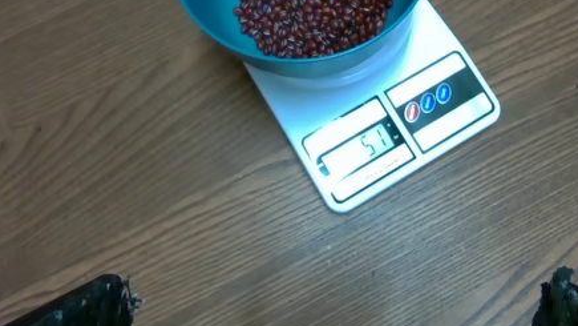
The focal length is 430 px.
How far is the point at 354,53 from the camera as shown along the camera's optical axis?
0.256 metres

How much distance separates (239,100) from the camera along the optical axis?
14.14 inches

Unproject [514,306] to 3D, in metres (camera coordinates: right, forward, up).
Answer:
(0.161, 0.293, -0.103)

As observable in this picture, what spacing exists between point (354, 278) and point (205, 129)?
165 mm

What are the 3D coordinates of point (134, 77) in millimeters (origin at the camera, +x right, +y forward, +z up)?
(-128, 378, 72)

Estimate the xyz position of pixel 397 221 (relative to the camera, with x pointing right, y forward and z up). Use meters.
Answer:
(0.082, 0.318, -0.044)

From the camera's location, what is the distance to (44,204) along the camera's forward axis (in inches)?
14.27

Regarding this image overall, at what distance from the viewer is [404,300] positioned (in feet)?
1.002

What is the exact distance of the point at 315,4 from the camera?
0.318m

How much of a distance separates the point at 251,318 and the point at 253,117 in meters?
0.152

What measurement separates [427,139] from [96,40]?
295mm

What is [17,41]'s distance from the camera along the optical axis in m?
0.404

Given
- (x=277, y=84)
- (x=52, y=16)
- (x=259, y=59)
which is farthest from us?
(x=52, y=16)

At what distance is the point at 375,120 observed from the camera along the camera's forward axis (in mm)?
318

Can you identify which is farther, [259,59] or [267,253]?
[267,253]

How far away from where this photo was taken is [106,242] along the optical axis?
34.8 centimetres

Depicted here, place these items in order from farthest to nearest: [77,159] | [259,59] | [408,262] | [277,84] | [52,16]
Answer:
1. [52,16]
2. [77,159]
3. [277,84]
4. [408,262]
5. [259,59]

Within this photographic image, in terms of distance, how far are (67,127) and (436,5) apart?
325 millimetres

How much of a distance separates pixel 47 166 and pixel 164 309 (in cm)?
15.1

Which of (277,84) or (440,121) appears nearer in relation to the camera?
(440,121)

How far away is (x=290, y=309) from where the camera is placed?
1.037 feet

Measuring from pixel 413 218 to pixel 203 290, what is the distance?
164 millimetres
